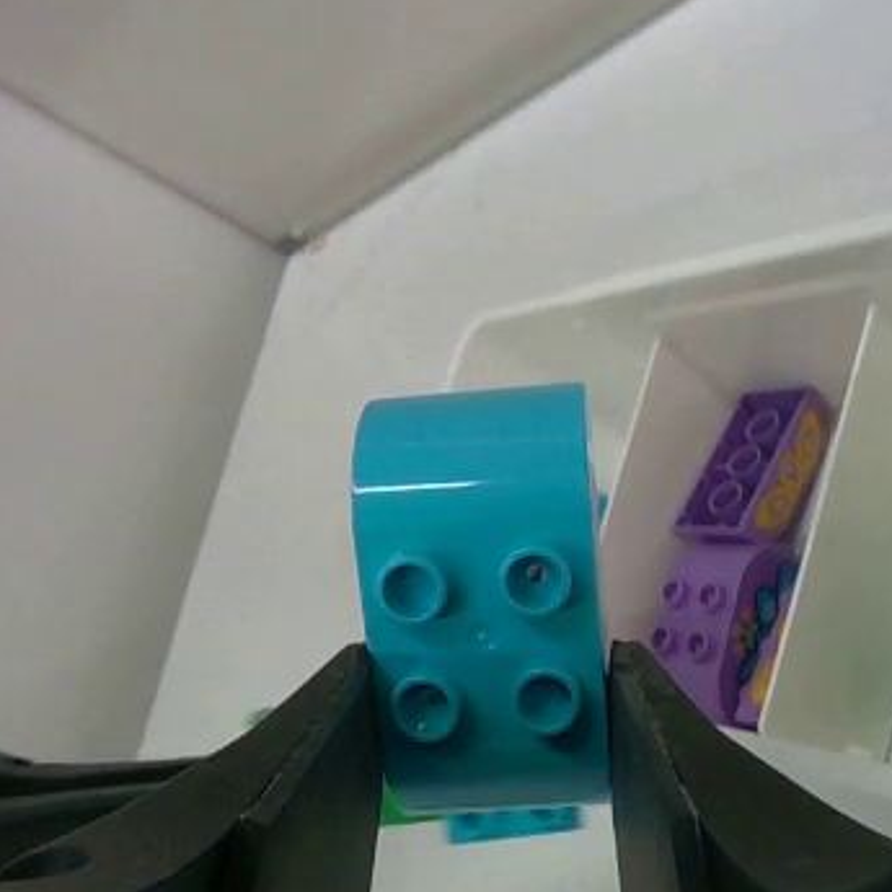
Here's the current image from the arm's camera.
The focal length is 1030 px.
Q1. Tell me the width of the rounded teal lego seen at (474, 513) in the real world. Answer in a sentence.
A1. The width of the rounded teal lego seen at (474, 513) is 0.031 m.

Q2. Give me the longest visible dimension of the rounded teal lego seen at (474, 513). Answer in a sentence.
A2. From one end to the other, the rounded teal lego seen at (474, 513) is roughly 0.057 m.

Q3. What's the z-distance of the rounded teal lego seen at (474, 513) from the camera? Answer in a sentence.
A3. The range from the camera to the rounded teal lego seen at (474, 513) is 0.132 m.

